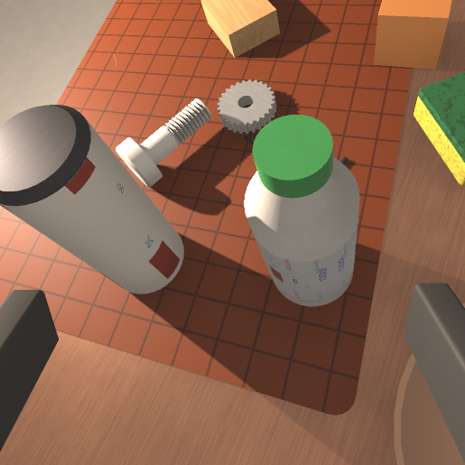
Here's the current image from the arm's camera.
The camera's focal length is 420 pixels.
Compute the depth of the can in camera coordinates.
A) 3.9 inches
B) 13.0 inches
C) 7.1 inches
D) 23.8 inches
C

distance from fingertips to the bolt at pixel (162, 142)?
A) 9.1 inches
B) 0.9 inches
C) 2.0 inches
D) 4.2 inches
A

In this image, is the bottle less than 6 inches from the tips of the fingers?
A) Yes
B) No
A

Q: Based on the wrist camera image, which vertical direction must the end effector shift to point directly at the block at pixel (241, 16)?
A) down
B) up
B

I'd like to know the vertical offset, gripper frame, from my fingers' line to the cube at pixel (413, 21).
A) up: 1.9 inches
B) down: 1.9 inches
A

